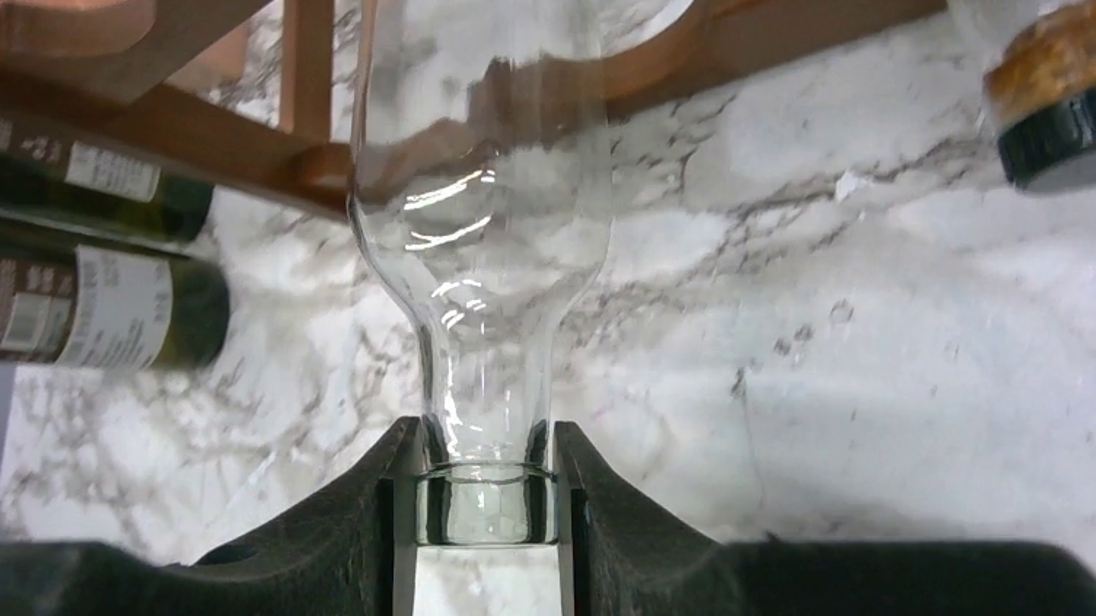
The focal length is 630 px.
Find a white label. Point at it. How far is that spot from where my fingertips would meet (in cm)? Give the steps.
Where the fingertips would meet: at (494, 434), depth ≈ 14.9 cm
White label: at (124, 305), depth ≈ 33.1 cm
Forward = object depth − fingertip depth = 33.1 − 14.9 = 18.2 cm
Right of the fingertips ≈ -20.1 cm
Down from the fingertips ≈ -4.4 cm
Total distance = √(forward² + right² + down²) = √(18.2² + (-20.1)² + (-4.4)²) = 27.5 cm
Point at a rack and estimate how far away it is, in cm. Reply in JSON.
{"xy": [73, 66], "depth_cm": 19.1}
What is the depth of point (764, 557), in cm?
3.6
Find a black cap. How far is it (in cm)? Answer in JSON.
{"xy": [1064, 152], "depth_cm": 11.0}
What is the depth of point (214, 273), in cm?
38.6
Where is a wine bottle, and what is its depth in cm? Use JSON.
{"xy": [16, 291], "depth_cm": 29.3}
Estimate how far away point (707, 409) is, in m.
0.201
